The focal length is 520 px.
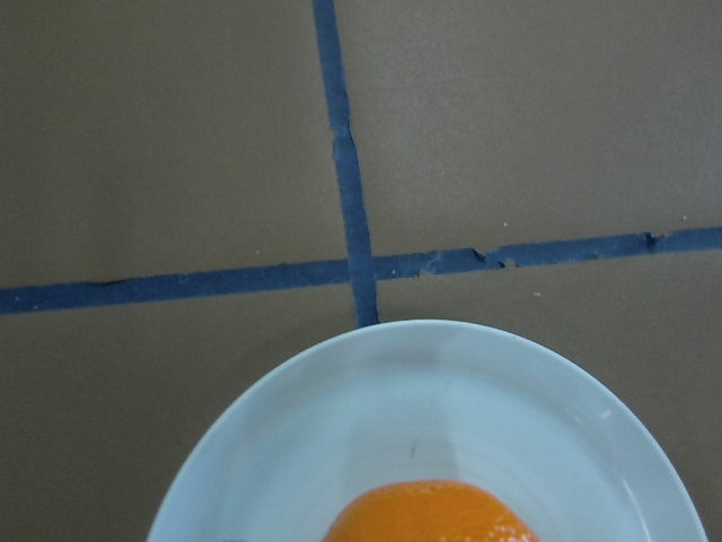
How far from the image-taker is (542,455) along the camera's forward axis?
19.2 centimetres

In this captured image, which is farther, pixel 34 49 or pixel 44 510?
pixel 34 49

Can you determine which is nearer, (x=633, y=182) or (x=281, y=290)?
(x=281, y=290)

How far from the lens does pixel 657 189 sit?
0.758 feet

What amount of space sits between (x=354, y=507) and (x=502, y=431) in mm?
60

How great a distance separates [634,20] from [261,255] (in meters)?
0.216

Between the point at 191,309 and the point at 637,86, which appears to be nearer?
the point at 191,309

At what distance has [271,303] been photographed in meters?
0.199

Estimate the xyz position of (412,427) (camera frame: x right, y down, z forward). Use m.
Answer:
(0.018, 0.057, 0.190)

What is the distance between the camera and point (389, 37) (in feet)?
0.777

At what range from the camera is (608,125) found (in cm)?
23.7

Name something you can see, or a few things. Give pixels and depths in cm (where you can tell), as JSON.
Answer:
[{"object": "plate", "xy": [339, 418], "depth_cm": 18.6}, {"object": "orange", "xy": [426, 515]}]

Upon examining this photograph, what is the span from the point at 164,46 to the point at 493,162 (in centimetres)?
15.0

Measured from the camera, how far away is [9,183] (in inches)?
7.86

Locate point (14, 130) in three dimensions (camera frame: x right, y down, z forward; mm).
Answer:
(-138, -55, 205)

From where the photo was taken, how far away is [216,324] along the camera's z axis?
195 mm

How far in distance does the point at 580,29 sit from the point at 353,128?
0.125 m

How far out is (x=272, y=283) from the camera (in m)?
0.201
